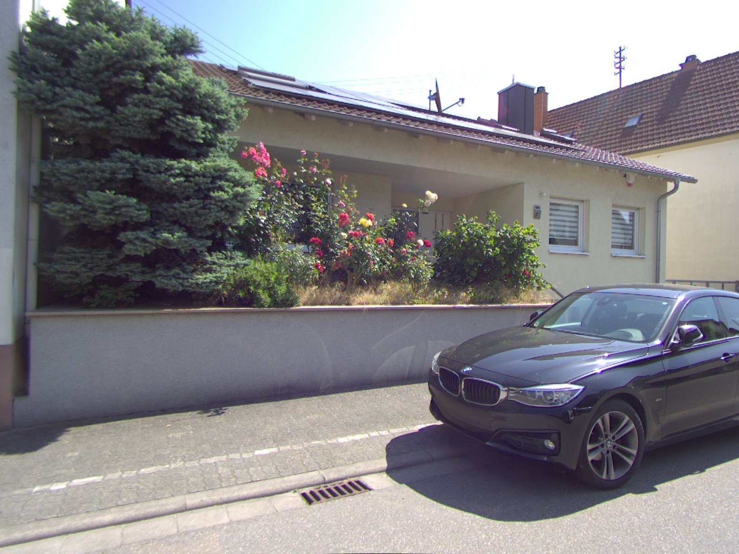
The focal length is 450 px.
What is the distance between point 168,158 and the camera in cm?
526

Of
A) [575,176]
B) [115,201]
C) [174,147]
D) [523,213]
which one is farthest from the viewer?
[575,176]

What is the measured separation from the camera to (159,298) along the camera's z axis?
18.9 ft

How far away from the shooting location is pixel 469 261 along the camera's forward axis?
25.3 ft

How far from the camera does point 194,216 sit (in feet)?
16.4

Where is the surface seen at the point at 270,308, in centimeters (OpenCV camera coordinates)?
(-118, 37, 549)

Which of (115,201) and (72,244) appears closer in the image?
(115,201)

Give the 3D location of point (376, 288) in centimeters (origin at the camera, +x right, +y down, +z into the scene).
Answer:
(11, 18, 711)

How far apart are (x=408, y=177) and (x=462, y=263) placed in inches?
131

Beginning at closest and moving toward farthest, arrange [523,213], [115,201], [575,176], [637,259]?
1. [115,201]
2. [523,213]
3. [575,176]
4. [637,259]

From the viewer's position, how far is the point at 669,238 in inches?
679

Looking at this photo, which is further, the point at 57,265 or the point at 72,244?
the point at 72,244

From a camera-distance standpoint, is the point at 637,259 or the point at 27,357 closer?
the point at 27,357

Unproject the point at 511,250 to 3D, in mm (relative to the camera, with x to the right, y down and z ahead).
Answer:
(2409, -424, 7625)

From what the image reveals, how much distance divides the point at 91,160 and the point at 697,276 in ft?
62.5

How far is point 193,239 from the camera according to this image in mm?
5099

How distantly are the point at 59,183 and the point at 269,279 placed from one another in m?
2.32

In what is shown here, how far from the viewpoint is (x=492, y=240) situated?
26.1 ft

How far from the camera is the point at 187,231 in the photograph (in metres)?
5.14

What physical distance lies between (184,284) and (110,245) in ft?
3.52

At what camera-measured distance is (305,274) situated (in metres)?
5.92

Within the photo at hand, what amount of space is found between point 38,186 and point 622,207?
1299 centimetres

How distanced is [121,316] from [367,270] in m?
3.41
